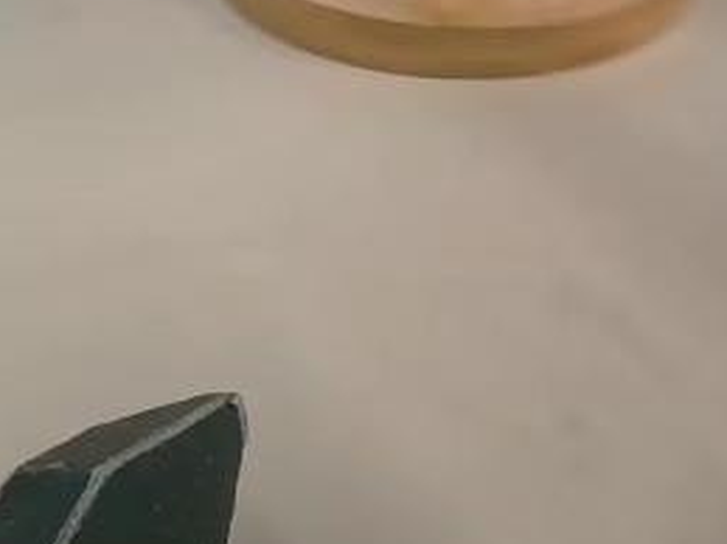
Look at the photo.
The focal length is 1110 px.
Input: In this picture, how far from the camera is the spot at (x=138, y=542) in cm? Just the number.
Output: 8.0
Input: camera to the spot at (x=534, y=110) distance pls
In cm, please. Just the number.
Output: 23.8
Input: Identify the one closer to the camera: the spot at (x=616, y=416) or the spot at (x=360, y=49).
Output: spot at (x=616, y=416)
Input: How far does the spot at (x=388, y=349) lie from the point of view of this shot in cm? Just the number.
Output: 17.8
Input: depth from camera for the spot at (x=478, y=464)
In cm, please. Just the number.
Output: 15.8
